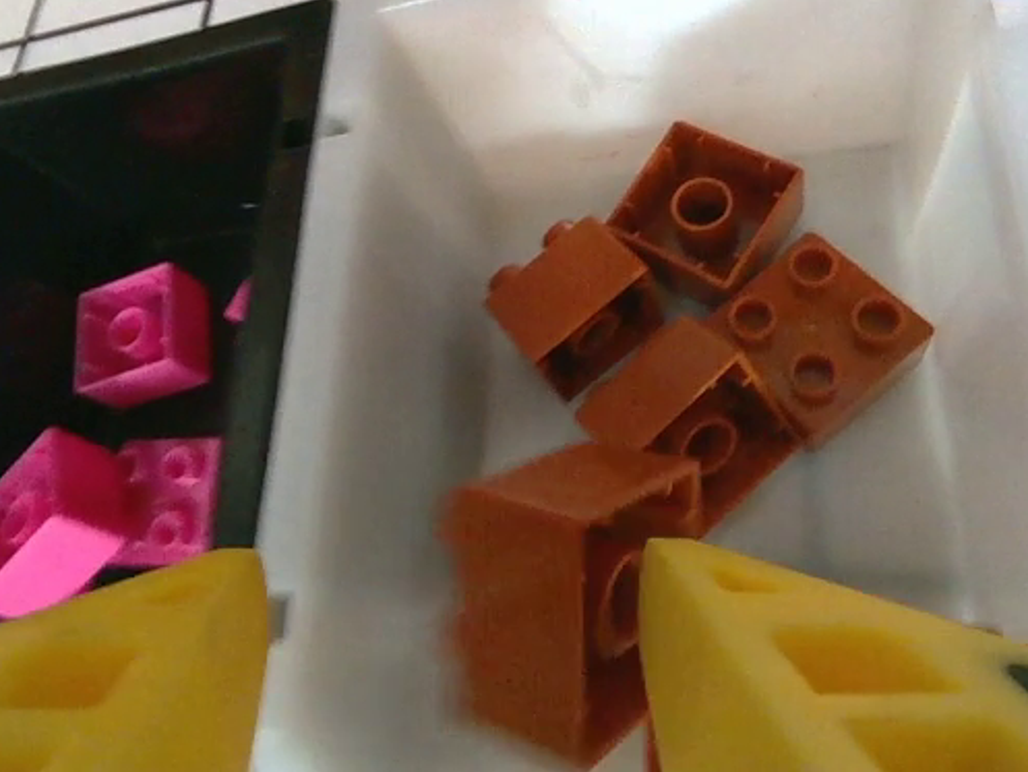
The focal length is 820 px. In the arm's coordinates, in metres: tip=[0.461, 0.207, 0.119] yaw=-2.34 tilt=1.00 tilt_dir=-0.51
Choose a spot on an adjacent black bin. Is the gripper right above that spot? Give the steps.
Adjacent black bin: pixel (298, 195)
Where the gripper would land: (621, 647)
Offset right in the picture ≈ -0.036 m
Offset up in the picture ≈ 0.075 m
Picture right, in the arm's axes = (cos(yaw), sin(yaw)) = (cos(-2.34), sin(-2.34)) = (-0.696, -0.718)
Picture up, in the arm's axes = (-sin(yaw), cos(yaw)) = (0.718, -0.696)
Move = offset right * picture right + offset up * picture up = -0.036 * (-0.696, -0.718) + 0.075 * (0.718, -0.696) = (0.079, -0.026) m
Target = tip + move = (0.461, 0.207) + (0.079, -0.026) = (0.540, 0.181) m
Length of the move = sqrt(0.079^2 + (-0.026)^2) = 0.083 m
Lined up (within 0.02 m)? 0.083 >= 0.02, so no
